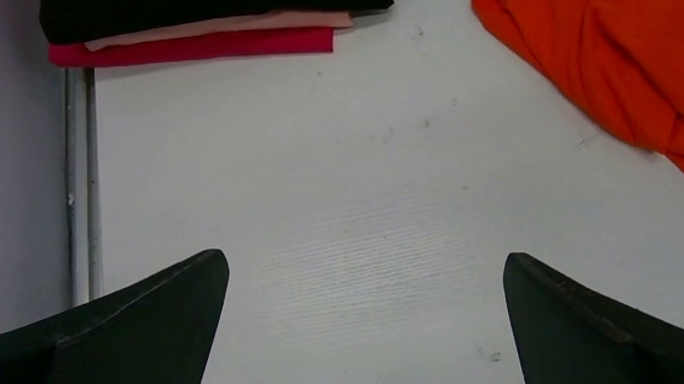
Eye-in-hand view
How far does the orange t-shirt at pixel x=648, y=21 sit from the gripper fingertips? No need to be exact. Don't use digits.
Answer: Thirty-five centimetres.
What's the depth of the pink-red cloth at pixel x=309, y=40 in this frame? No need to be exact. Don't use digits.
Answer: Forty-one centimetres.
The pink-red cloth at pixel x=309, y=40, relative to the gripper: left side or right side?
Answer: Left.
